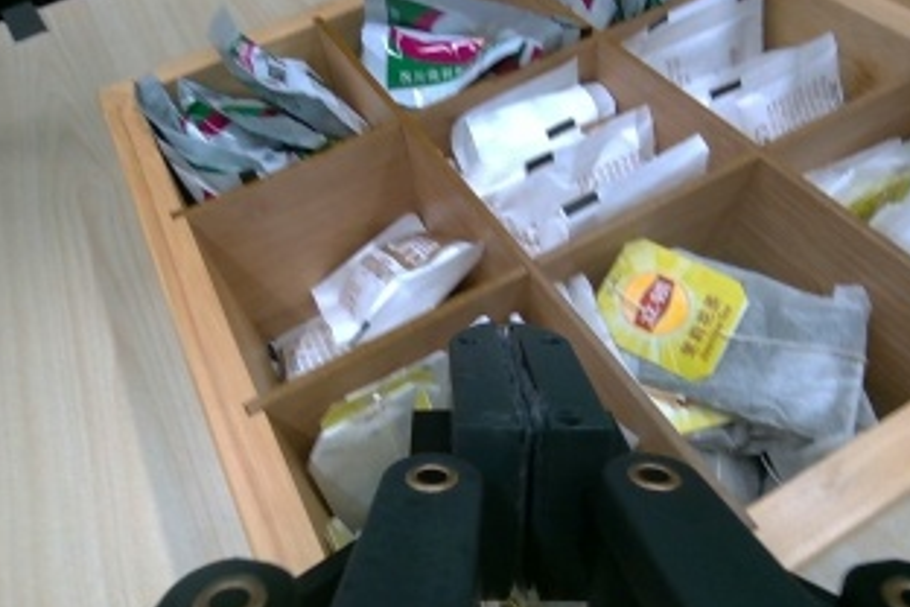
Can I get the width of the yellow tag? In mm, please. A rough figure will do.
Best guess: 32 mm.
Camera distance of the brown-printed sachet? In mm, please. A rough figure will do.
It's roughly 169 mm from the lens.
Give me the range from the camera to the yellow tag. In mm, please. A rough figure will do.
Close to 150 mm.
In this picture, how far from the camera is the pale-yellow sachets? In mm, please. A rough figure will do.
Looks like 141 mm.
